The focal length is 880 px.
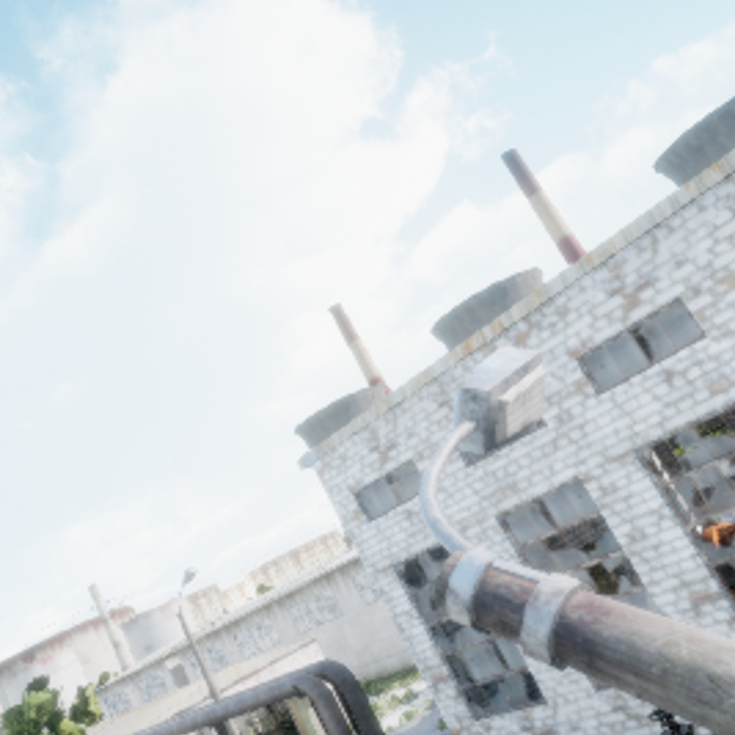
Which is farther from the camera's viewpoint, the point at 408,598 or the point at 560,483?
the point at 408,598

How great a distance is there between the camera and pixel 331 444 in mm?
28551

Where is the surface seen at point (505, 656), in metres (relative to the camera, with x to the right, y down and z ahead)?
(4.29, 9.76, 30.58)

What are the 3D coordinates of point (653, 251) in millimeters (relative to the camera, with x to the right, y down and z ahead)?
(6086, -2494, 21365)

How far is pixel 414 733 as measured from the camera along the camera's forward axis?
39074 millimetres

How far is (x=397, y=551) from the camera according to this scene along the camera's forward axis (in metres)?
28.0

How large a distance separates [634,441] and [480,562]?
20.3 meters

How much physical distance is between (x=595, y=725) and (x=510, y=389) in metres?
22.2

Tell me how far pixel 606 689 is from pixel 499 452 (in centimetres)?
664

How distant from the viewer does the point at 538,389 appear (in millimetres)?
5416

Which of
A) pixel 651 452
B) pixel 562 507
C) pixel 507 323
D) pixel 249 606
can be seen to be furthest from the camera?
pixel 249 606

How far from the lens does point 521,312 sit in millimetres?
23379

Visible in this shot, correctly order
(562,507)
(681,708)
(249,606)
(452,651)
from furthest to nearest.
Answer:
(249,606) > (562,507) > (452,651) > (681,708)

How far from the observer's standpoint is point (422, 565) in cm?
3025

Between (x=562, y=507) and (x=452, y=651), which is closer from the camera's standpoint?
(x=452, y=651)

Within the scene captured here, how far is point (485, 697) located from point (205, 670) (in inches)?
509

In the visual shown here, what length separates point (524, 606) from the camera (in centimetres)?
291

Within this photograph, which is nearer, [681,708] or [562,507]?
[681,708]

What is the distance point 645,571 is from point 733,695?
21.5 meters

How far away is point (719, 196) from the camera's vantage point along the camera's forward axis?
2030 centimetres

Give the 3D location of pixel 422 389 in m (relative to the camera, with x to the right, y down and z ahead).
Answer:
(1.34, 0.72, 26.16)

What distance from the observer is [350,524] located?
29.0 metres

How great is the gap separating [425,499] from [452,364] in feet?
69.6
